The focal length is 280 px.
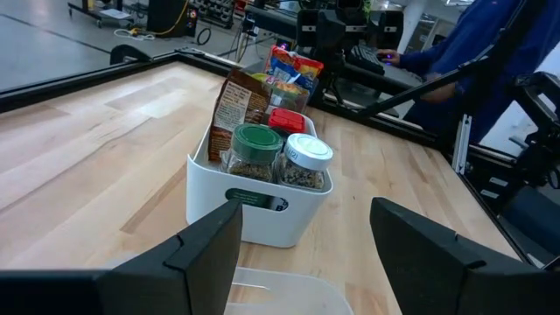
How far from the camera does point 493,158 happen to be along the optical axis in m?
0.729

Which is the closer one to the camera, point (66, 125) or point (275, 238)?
point (275, 238)

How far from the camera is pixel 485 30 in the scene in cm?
71.2

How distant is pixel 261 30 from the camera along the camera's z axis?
123.8 cm

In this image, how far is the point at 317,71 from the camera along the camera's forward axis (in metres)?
0.587

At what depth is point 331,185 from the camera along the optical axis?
0.263m

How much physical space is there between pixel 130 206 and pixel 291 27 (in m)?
1.032

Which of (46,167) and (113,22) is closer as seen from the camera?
(46,167)

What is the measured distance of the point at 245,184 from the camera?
0.776 feet

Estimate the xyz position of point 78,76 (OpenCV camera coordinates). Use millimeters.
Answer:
(-335, -137, 461)

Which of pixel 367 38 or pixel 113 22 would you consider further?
pixel 113 22

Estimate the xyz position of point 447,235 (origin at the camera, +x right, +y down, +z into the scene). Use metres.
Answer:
(0.043, 0.020, 0.074)

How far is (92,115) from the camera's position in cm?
40.1

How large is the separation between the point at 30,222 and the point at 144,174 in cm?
11.2

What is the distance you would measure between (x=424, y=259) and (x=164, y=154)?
35.9cm

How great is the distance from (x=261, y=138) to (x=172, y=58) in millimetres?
594

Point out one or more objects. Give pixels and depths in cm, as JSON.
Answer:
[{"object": "white-lidded jar", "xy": [308, 150], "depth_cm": 25.1}, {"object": "green-lidded jar", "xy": [256, 139], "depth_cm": 23.9}, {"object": "brown packet", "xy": [243, 100], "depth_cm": 37.6}]

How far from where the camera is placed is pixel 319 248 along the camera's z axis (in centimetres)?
30.9
